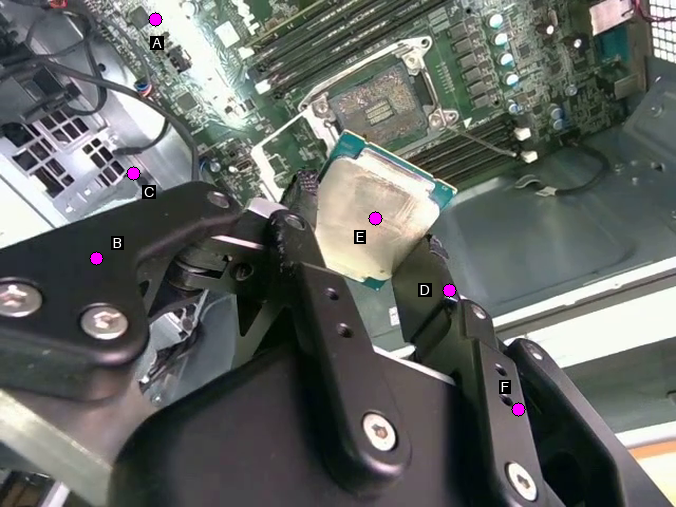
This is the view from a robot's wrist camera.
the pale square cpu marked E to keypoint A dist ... 235 mm
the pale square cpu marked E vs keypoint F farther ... The pale square cpu marked E
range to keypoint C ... 349 mm
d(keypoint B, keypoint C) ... 314 mm
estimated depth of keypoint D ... 127 mm
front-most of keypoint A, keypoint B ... Keypoint B
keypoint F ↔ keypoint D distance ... 48 mm
